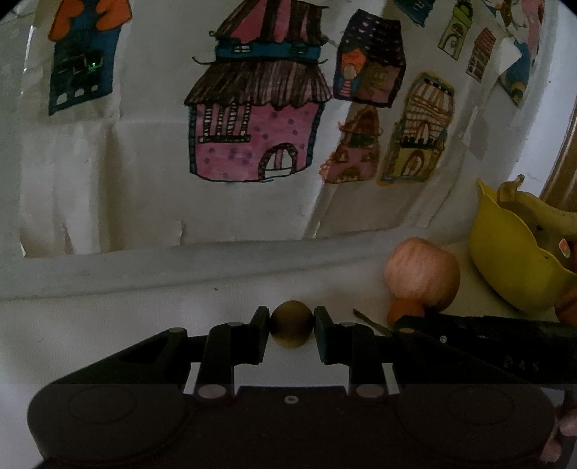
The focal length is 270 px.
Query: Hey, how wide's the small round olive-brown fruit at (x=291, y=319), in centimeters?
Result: About 2.4 centimeters across.
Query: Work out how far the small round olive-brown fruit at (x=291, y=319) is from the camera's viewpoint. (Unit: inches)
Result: That's 5.6 inches.
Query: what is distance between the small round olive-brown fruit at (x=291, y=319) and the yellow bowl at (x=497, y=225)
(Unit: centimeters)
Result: About 26.5 centimeters, straight-line.
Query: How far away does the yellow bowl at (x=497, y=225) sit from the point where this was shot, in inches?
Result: It's about 9.5 inches away.
